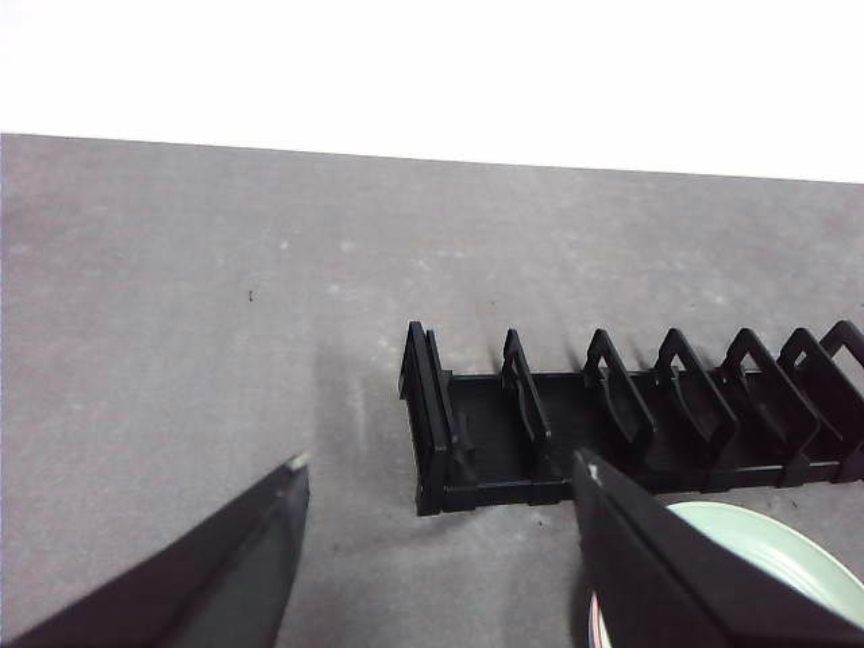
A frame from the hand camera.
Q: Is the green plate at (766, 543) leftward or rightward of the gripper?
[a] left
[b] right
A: [b] right
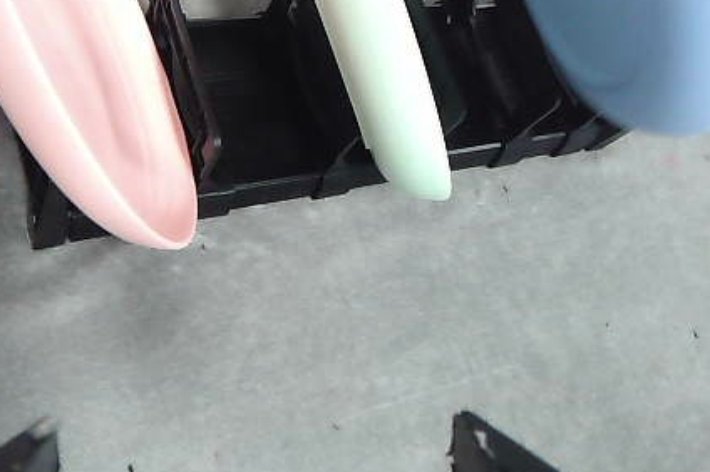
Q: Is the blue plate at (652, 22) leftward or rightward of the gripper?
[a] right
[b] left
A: [a] right
